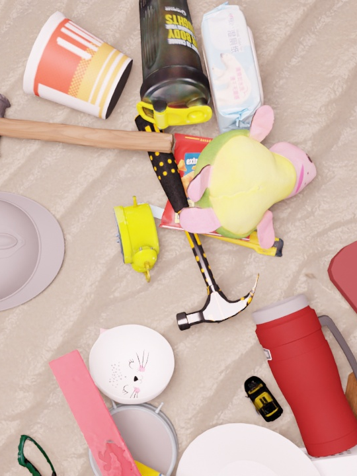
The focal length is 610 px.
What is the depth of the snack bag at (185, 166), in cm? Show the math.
Opposite edges: (196, 136), (180, 229)
Physical size parallel to the image plane ≈ 13.6 cm
Size in the image = √((196 - 180)² + (229 - 136)²) = 94 px
Depth = focal length × physical size / size in the image = 610 × 13.6 / 94 = 88.3 cm
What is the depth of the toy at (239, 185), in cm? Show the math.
Opposite edges: (270, 107), (192, 233)
Physical size parallel to the image plane ≈ 19.3 cm
Size in the image = √((270 - 192)² + (233 - 107)²) = 148 px
Depth = focal length × physical size / size in the image = 610 × 19.3 / 148 = 79.5 cm
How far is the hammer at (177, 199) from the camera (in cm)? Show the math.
Opposite edges: (138, 114), (182, 330)
Physical size parallel to the image plane ≈ 30.2 cm
Size in the image = √((182 - 138)² + (330 - 114)²) = 220 px
Depth = focal length × physical size / size in the image = 610 × 30.2 / 220 = 83.7 cm
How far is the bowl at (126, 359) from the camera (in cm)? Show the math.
Opposite edges: (88, 364), (174, 364)
Physical size parallel to the image plane ≈ 11.9 cm
Size in the image = 174 - 88 = 86 px
Depth = focal length × physical size / size in the image = 610 × 11.9 / 86 = 84.4 cm
